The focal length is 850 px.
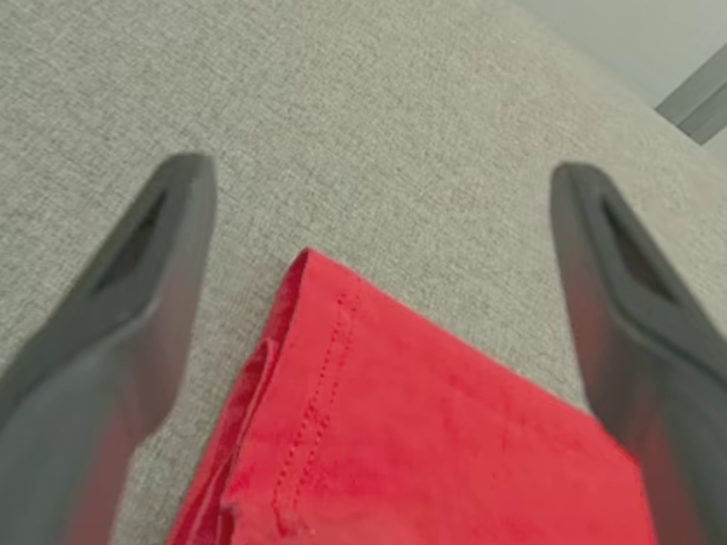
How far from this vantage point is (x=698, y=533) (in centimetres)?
7.5

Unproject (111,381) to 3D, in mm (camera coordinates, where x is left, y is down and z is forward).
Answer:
(24, 10, 81)

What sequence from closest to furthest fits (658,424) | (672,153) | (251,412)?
(658,424) → (251,412) → (672,153)

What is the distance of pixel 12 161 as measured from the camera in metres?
0.207

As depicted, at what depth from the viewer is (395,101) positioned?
0.317 metres

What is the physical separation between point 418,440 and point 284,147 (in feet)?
0.330

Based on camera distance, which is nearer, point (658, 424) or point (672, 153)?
point (658, 424)

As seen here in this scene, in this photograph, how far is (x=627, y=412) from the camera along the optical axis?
3.48 inches

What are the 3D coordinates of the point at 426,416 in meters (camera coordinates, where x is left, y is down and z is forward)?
(-0.017, 0.037, 0.225)

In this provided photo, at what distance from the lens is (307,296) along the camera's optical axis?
0.725ft

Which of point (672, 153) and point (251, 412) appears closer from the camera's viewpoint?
point (251, 412)

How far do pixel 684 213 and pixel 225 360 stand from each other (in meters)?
0.273

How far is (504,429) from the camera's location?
238 millimetres

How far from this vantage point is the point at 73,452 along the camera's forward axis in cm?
7.5

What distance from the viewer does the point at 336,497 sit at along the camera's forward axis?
0.199 meters

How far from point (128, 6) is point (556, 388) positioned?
180 millimetres

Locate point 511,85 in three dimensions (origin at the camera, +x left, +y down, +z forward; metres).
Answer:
(-0.067, -0.085, 0.380)

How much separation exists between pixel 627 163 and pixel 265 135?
8.18 inches

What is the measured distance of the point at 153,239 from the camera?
9.5 cm

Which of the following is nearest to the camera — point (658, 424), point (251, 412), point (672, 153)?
point (658, 424)

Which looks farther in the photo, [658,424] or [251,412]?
[251,412]

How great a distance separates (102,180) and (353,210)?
0.263 feet

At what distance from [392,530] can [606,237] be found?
12.4 cm
